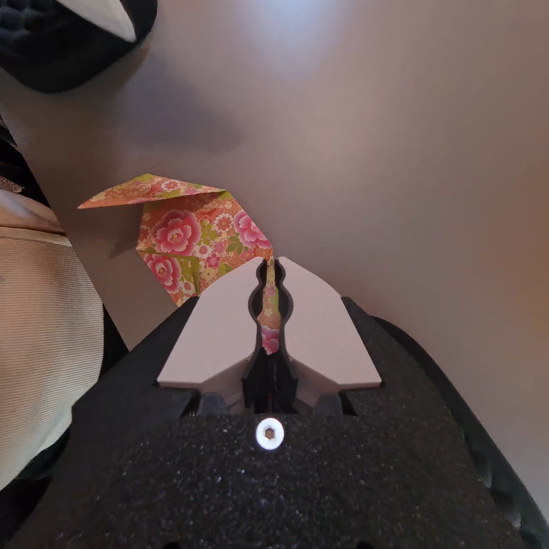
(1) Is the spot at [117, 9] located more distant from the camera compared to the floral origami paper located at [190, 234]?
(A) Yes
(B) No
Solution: (B) No
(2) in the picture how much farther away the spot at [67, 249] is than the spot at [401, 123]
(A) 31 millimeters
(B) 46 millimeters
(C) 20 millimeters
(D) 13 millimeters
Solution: (A) 31 millimeters
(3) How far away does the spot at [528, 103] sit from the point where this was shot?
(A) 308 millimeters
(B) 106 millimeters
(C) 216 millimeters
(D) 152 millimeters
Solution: (D) 152 millimeters
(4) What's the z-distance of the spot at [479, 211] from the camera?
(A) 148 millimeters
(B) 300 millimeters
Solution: (A) 148 millimeters
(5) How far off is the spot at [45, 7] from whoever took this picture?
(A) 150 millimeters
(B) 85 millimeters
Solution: (A) 150 millimeters
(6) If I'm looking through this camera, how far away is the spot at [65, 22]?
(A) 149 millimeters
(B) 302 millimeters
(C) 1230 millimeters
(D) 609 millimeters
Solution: (A) 149 millimeters
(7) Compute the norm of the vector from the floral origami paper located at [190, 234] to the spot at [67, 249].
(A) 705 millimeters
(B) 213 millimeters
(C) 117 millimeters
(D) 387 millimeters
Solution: (C) 117 millimeters
